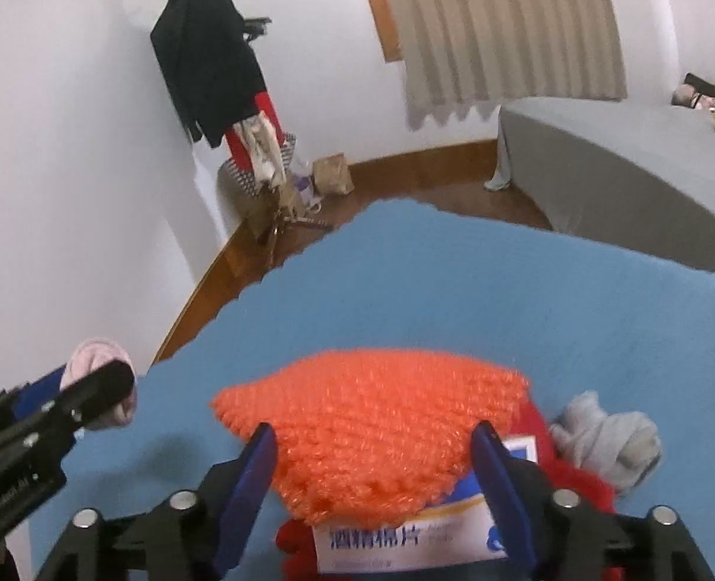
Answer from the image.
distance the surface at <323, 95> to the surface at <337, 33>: 44 cm.
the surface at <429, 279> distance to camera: 35 cm.
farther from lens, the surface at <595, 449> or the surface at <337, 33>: The surface at <337, 33>.
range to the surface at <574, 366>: 22 cm.
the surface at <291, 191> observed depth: 204 cm.
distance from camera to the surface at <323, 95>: 210 cm.
